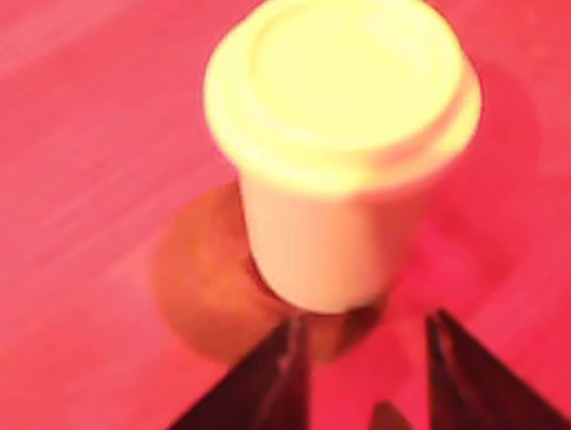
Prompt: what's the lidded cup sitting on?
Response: a round brown coaster-like disc

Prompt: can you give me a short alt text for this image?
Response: a blurry, strongly tinted close-up of a lidded takeaway cup in front of a gripper's dark fingers.

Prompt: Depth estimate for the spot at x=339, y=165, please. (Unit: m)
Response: ~0.117 meters

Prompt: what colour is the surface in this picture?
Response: the surface is a bright pinkish red.

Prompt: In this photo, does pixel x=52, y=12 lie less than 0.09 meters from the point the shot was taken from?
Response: no

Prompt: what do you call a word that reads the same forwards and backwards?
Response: a palindrome

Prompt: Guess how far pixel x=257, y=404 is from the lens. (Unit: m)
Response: ~0.103 meters

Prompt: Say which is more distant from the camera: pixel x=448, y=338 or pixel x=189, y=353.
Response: pixel x=189, y=353

